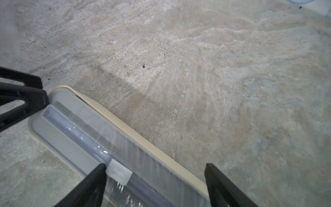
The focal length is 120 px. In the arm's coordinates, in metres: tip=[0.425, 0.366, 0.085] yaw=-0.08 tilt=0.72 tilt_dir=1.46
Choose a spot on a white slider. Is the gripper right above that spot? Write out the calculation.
White slider: at (118, 172)
Spot straight below the gripper: (159, 166)
Error right in the picture ≈ -0.034 m
Error up in the picture ≈ -0.004 m
Picture right, in the arm's axes = (cos(yaw), sin(yaw)) = (cos(-0.08), sin(-0.08)) = (0.997, -0.080)
Picture up, in the arm's axes = (-sin(yaw), cos(yaw)) = (0.080, 0.997)
Move = error right · picture right + error up · picture up = -0.034 · (0.997, -0.080) + (-0.004) · (0.080, 0.997) = (-0.034, -0.001) m
Target = tip + move = (0.425, 0.366) + (-0.034, -0.001) = (0.391, 0.365) m
Distance to move = √((-0.034)² + (-0.001)²) = 0.034 m
Lined up (within 0.02 m)? 0.034 ≥ 0.02, so no
